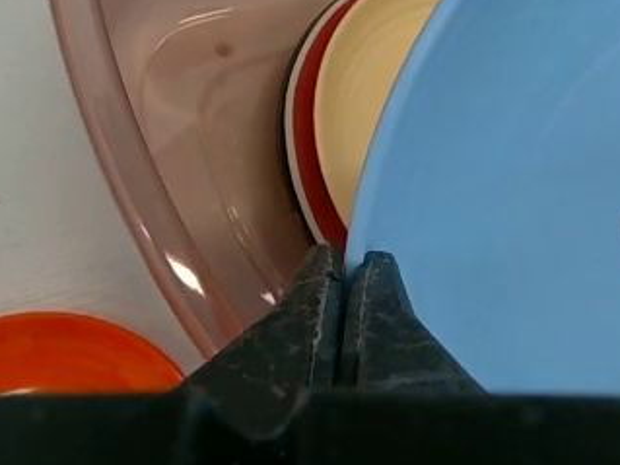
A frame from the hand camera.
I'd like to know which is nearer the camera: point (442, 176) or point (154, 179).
point (442, 176)
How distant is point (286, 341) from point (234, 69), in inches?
12.8
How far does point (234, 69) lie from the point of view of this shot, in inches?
15.9
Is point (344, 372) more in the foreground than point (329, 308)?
Yes.
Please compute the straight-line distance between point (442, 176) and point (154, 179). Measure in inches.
3.9
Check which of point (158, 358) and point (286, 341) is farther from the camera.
point (158, 358)
